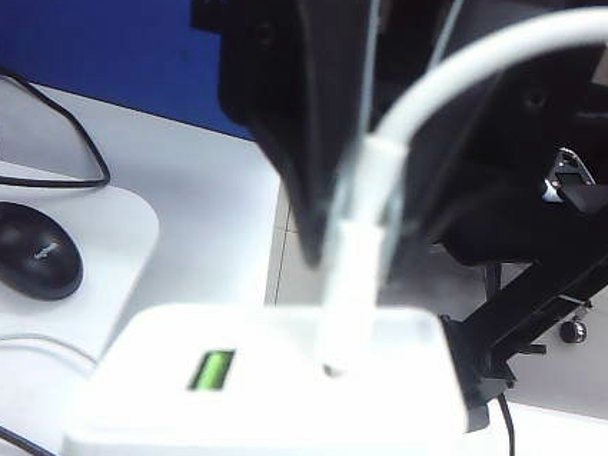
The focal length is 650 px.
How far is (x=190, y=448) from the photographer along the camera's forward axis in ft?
0.236

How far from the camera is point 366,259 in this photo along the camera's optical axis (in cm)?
7.9

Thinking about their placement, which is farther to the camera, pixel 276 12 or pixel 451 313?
pixel 451 313

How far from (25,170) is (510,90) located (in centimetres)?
56.8

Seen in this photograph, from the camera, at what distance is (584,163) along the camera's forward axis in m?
1.540

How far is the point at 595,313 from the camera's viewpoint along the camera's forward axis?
187.4 centimetres

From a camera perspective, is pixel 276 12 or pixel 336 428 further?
pixel 276 12

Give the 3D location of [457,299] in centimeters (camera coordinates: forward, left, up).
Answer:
(178.0, -42.4, -19.9)

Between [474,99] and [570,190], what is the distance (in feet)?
3.857

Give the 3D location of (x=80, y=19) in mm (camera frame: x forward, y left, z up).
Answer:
(713, 238, 224)

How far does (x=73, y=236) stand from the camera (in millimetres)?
592

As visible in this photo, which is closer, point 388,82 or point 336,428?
point 336,428

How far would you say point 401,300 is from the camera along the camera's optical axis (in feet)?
5.625

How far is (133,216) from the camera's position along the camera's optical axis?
2.047 feet

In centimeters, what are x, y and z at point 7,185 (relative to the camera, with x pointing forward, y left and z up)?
(56.8, 24.9, 3.7)

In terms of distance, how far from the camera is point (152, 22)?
2.334 ft

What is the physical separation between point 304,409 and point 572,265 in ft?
1.408

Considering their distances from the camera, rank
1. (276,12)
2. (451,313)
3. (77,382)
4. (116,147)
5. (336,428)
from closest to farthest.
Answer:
1. (336,428)
2. (276,12)
3. (77,382)
4. (116,147)
5. (451,313)

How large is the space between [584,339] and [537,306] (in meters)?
1.465

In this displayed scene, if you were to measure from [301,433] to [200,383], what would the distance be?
0.047ft

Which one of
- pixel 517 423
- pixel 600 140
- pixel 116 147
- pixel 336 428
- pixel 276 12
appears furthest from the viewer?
pixel 600 140

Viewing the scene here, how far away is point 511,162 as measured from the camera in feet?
0.459

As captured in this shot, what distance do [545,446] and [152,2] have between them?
1.988ft
